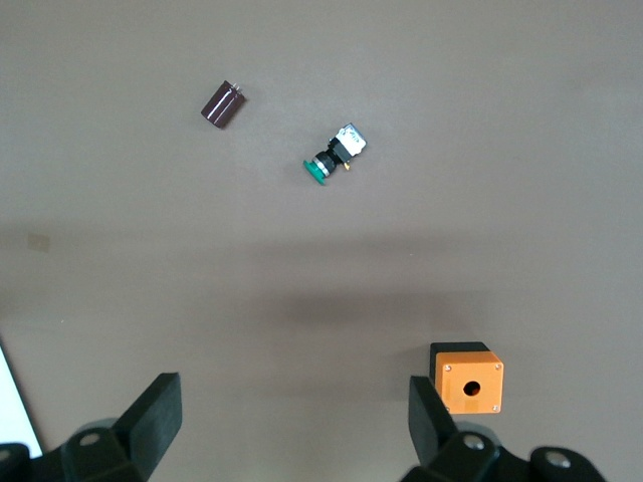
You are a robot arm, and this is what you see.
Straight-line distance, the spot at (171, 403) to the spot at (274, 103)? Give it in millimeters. 425 millimeters
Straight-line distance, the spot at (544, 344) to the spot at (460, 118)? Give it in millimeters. 340 millimeters
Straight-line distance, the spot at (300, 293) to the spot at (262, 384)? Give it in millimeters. 150 millimeters
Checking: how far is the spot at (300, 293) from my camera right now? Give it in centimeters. 54 centimeters
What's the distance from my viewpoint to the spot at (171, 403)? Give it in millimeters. 143 millimeters
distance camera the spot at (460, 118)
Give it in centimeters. 50 centimeters
